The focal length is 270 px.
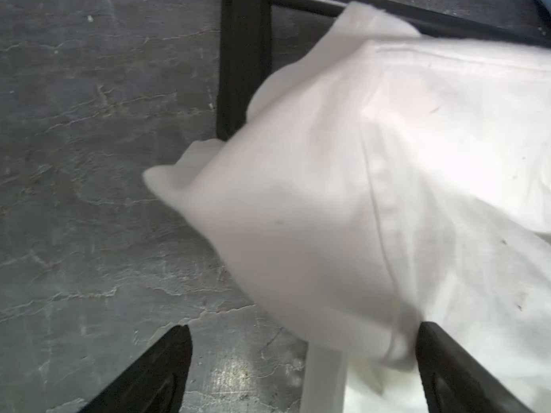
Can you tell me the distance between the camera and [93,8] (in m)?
0.20

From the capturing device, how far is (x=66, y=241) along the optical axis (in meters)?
0.19

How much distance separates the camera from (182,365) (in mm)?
101

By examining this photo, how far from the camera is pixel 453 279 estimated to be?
0.10 m

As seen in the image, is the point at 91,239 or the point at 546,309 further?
the point at 91,239

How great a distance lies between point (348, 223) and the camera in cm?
9.3

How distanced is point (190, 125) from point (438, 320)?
194mm

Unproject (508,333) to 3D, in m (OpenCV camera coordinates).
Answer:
(0.097, 0.050, 0.103)

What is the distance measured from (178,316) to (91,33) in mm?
200

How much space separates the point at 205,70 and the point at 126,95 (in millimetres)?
60

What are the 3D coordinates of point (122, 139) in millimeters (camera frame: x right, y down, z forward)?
(-107, -45, 201)

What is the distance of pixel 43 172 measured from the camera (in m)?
0.19

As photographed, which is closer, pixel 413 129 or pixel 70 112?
pixel 413 129

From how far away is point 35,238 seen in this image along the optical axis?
0.621ft

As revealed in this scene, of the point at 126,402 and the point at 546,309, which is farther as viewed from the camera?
the point at 546,309

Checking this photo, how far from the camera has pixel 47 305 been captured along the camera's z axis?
0.19 m

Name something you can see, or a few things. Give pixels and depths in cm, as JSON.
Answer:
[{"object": "white t-shirt", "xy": [377, 192], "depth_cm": 9.4}]
